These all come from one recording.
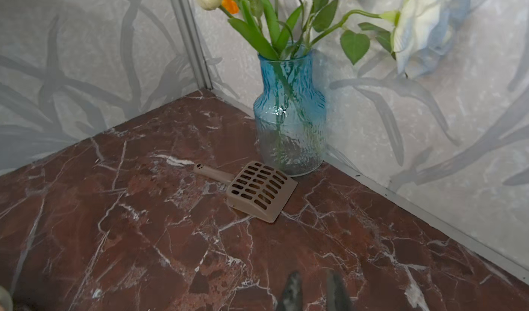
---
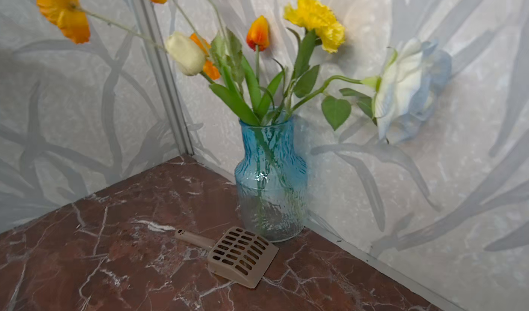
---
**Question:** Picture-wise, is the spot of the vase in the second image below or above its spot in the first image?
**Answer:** below

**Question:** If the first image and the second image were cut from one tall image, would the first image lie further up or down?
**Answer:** down

